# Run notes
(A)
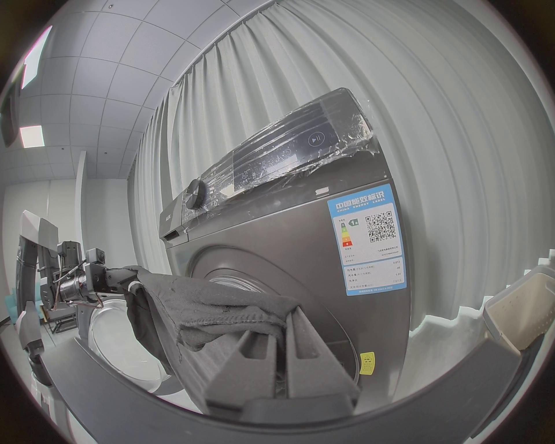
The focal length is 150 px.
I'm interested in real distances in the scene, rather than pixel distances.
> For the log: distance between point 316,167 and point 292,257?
roughly 4.3 inches
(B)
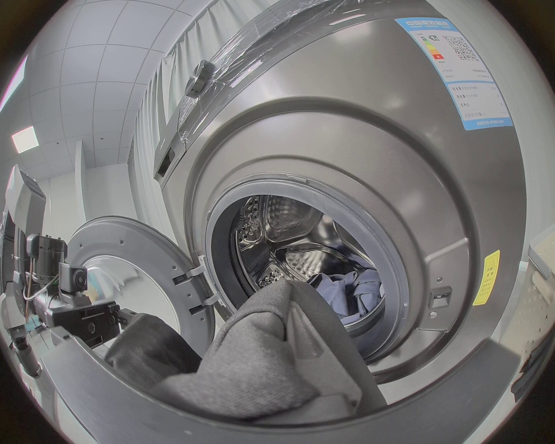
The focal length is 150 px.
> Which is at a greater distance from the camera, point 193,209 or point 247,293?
Point 247,293, I'd say.
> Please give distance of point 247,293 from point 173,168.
12.4 inches or so.
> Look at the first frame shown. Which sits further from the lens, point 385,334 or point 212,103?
I think point 212,103.
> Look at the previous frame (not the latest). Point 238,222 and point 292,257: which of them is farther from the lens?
Point 238,222 is the more distant one.
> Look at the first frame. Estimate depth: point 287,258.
Roughly 7.3 inches.
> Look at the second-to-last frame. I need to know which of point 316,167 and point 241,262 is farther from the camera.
Looks like point 241,262.
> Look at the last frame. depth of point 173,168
Point 173,168 sits about 9.9 inches away.
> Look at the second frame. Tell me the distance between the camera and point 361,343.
The camera is 6.3 inches from point 361,343.
